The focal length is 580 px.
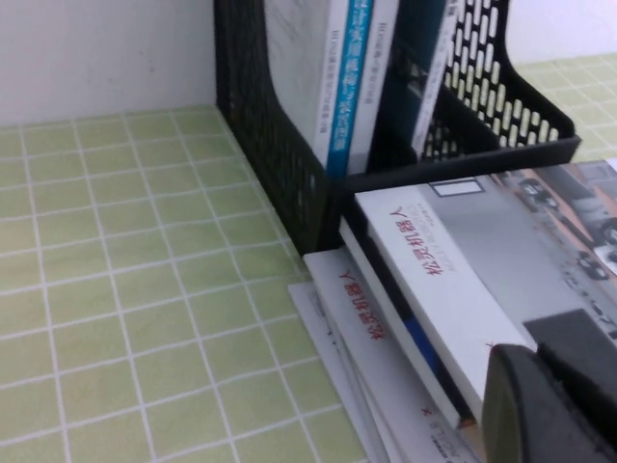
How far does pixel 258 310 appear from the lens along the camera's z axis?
0.464 meters

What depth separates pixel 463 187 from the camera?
46.2 cm

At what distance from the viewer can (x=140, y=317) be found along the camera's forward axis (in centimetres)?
44.3

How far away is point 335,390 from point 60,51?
41.1 cm

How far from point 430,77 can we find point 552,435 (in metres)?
0.375

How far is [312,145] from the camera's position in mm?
446

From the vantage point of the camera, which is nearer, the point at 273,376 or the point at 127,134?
the point at 273,376

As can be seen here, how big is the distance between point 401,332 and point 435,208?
0.104m

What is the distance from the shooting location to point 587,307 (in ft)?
1.279

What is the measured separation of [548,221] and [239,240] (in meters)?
0.253

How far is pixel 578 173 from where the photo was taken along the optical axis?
497mm

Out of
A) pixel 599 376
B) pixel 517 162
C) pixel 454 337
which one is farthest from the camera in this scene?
pixel 517 162

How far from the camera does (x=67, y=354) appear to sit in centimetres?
41.2

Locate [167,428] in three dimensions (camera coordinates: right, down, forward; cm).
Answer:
(-9.2, 12.4, 38.2)

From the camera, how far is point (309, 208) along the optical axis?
18.79 inches

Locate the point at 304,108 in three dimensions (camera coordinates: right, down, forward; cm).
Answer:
(-0.5, -9.7, 44.3)

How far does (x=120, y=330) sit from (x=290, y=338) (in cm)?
12.5

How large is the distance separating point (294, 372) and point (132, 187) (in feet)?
0.806

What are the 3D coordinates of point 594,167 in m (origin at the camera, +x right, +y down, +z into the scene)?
(0.243, -0.060, 0.506)

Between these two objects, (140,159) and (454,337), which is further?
(140,159)

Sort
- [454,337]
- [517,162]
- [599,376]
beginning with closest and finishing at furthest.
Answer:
[599,376] → [454,337] → [517,162]

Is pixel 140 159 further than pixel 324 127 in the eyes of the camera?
Yes

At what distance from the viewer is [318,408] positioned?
40.8 centimetres
